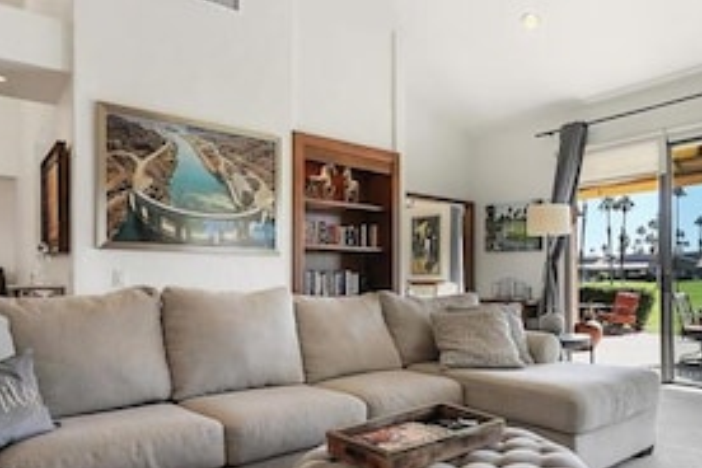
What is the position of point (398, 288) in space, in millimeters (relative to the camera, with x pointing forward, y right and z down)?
(5141, 487, 504)

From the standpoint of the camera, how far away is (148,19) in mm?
3896

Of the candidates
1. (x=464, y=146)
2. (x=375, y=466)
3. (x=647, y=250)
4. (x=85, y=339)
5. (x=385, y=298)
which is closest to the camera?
(x=375, y=466)

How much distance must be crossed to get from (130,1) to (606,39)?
3.40 metres

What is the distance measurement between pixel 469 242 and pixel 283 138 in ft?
9.51

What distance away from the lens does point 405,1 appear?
4.90 meters

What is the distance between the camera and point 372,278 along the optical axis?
5.33m

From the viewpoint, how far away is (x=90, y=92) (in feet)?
12.1

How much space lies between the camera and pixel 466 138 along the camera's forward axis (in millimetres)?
6644

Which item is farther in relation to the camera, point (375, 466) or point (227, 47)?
point (227, 47)

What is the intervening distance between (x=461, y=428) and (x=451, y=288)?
14.0 ft

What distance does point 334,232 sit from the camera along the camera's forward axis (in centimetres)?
512

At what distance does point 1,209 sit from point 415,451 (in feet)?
22.0

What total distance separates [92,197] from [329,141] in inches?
69.8

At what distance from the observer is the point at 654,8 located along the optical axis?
3999 millimetres

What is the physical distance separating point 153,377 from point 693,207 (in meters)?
4.33

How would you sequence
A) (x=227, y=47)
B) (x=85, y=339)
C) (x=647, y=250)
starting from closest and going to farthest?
(x=85, y=339) < (x=227, y=47) < (x=647, y=250)

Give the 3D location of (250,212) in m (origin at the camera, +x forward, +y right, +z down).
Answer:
(4.15, -0.62, -0.13)

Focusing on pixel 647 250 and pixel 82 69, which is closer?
pixel 82 69

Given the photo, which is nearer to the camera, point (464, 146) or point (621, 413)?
point (621, 413)

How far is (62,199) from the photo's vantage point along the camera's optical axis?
12.5ft

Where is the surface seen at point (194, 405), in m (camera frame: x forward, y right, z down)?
(2.45, -0.60, 0.71)

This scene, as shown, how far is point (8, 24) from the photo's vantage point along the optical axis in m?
3.60
